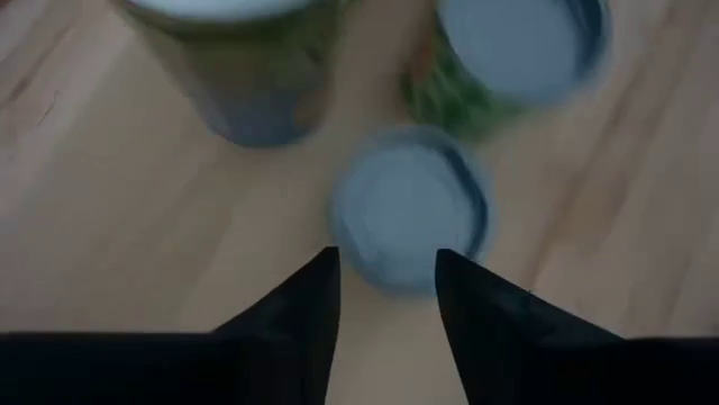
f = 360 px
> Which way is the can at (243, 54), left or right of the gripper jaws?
left
